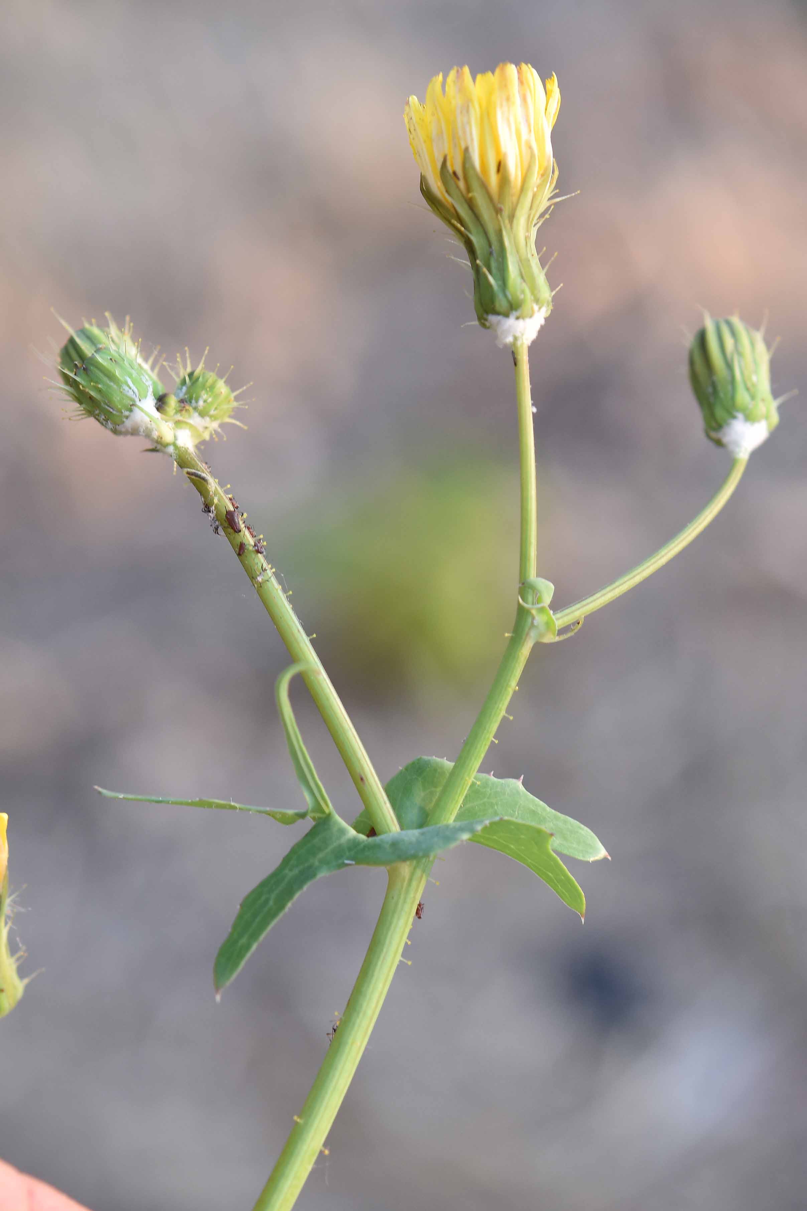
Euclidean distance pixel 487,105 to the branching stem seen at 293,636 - 3.8 centimetres
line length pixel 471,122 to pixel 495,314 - 1.3 centimetres
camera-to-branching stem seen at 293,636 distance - 8.6 centimetres
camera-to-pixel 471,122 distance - 9.1 centimetres
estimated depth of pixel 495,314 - 9.4 centimetres
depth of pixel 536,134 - 9.3 centimetres
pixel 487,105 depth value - 9.1 centimetres
